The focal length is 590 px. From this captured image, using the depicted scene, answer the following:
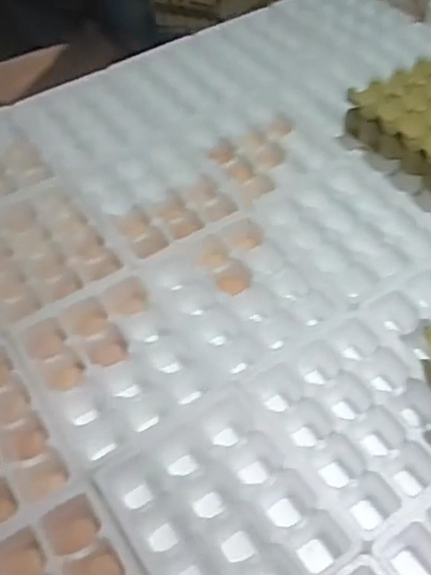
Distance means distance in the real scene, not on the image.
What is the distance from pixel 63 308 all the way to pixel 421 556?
0.54m

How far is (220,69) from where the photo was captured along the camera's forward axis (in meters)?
1.18

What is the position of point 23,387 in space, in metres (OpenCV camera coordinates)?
(-0.227, 0.125, 0.762)

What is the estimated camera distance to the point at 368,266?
808 mm

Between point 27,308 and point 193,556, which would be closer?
point 193,556

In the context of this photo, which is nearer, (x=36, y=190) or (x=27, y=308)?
(x=27, y=308)

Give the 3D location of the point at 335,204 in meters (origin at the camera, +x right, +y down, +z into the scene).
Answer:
(0.184, -0.124, 0.897)

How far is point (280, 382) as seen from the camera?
74.0 cm

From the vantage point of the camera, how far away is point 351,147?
3.168 ft

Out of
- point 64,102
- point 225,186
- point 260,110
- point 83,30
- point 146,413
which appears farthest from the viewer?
point 83,30

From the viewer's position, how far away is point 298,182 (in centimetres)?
93.8

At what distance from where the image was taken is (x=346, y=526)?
56.6 centimetres

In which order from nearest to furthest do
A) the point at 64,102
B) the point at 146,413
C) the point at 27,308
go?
the point at 146,413 < the point at 27,308 < the point at 64,102

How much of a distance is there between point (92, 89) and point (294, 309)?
0.64m

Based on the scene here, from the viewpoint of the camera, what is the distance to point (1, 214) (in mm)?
1001

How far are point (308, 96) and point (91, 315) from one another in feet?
1.82

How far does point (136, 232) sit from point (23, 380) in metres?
0.27

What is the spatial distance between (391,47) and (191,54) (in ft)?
1.30

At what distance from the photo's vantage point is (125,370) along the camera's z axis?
768 mm

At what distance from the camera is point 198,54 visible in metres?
1.23

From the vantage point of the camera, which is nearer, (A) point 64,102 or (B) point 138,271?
(B) point 138,271

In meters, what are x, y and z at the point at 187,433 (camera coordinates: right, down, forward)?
(-0.032, 0.181, 0.731)

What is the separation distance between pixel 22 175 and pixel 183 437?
0.55 m
